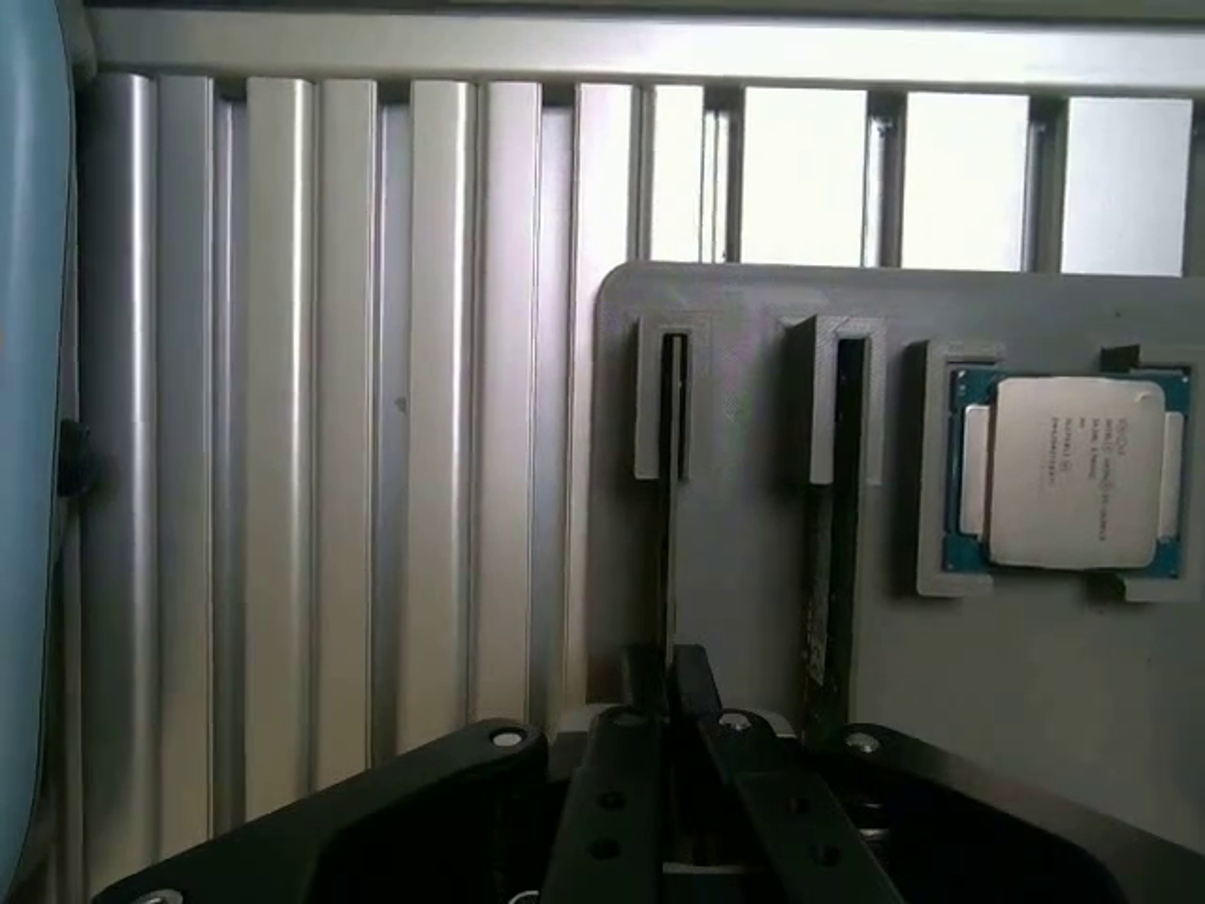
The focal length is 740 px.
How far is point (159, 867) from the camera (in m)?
0.074
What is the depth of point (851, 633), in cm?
15.9
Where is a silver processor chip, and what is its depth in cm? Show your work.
Position in the image: (1077, 441)
Opposite edges: (1071, 567), (1080, 377)
Apparent size = √((1080 − 1071)² + (567 − 377)²) = 190 px
Real size ≈ 4.2 cm
Depth = focal length × real size ÷ apparent size = 740 × 4.2 ÷ 190 = 16.4 cm
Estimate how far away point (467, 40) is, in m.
0.182
